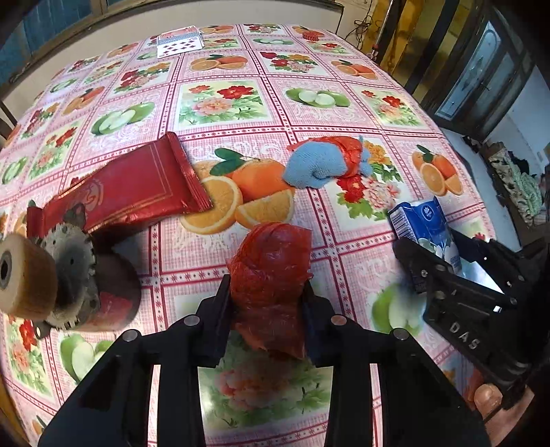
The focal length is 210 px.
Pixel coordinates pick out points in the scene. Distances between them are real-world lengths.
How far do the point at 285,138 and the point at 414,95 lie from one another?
151.1 cm

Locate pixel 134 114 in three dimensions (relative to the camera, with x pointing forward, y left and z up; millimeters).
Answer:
(187, 150, 128)

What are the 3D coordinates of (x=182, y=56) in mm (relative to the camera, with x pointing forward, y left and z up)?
(266, 145, 300)

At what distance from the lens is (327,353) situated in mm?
64

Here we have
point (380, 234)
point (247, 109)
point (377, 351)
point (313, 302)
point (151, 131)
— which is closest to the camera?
point (377, 351)

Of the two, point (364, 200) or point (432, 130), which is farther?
point (432, 130)

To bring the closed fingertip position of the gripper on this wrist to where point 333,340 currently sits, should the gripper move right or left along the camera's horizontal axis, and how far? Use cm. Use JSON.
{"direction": "right", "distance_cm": 2.7}

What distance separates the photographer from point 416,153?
7.88 inches

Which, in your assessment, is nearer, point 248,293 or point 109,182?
point 248,293

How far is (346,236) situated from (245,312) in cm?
9.5

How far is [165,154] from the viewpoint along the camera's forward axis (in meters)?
0.143

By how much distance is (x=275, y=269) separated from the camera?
0.321 feet

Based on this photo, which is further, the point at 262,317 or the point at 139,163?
the point at 139,163

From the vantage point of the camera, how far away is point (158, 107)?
19.3 cm

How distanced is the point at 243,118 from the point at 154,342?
202 millimetres

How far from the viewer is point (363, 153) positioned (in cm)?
15.6

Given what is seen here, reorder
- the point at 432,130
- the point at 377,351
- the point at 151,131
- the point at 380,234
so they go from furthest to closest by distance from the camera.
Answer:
the point at 432,130 → the point at 151,131 → the point at 380,234 → the point at 377,351

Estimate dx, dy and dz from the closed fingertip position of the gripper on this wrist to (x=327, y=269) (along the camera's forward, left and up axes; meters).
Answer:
(0.009, -0.044, 0.005)

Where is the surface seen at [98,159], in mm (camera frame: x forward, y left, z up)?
(159, 169, 68)

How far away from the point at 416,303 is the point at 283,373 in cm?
11.8

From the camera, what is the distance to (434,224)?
0.132 metres

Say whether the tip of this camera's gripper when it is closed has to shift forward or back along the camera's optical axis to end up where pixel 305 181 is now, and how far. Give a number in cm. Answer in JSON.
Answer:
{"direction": "forward", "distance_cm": 2.5}

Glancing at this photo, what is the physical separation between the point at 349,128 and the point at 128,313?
262mm

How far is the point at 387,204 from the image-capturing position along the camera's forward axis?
0.547ft

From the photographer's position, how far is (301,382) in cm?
10.6

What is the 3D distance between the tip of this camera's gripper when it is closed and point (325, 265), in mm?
44

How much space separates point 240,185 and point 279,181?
0.103 ft
